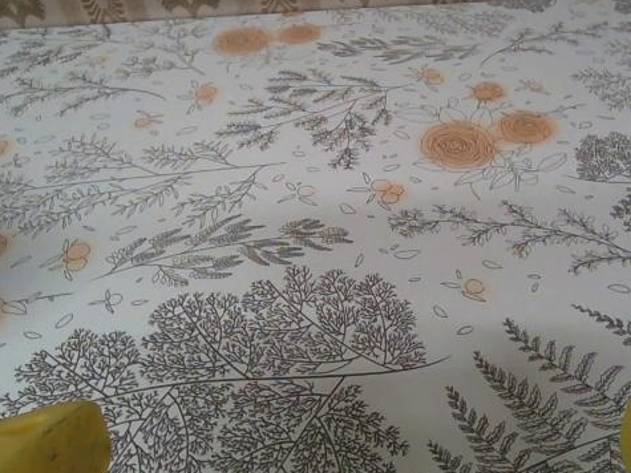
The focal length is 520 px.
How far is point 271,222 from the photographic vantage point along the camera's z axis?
244mm

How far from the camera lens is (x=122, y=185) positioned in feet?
0.89

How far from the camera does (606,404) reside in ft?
0.56

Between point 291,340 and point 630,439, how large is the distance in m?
0.13

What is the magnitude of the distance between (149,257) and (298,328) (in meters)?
0.08

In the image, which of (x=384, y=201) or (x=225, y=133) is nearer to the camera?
(x=384, y=201)

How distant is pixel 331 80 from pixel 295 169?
85mm

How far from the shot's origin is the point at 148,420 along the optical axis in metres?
0.18

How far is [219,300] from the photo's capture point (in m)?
0.22

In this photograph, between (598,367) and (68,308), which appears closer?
(598,367)

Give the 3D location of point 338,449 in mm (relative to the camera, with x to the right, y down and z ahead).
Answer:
(8, 70, 172)

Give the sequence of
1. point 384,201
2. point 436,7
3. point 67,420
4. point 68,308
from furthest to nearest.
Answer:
point 436,7
point 384,201
point 68,308
point 67,420

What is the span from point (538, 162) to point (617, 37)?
15.6cm

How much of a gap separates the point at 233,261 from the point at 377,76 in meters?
0.16

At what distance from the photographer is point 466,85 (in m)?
0.31

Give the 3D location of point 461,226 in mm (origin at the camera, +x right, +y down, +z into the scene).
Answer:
(67, -5, 232)

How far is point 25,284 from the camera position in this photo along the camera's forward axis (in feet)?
0.76

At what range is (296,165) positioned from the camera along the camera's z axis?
0.886 feet

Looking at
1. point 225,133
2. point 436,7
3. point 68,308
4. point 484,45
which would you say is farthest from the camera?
point 436,7

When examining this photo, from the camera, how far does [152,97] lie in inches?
12.75

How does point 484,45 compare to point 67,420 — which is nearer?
point 67,420

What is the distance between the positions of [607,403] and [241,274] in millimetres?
149

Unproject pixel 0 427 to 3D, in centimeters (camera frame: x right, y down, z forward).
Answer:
(-4.9, 3.0, 8.6)
